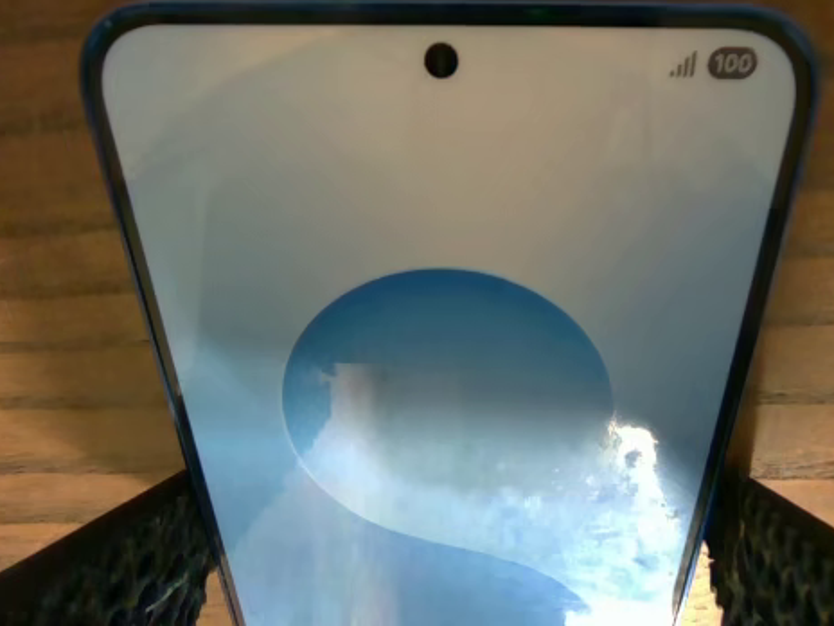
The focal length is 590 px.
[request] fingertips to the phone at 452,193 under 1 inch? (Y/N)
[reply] N.
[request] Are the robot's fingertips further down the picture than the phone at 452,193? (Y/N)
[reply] Y.
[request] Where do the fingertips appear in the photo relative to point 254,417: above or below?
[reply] Below.
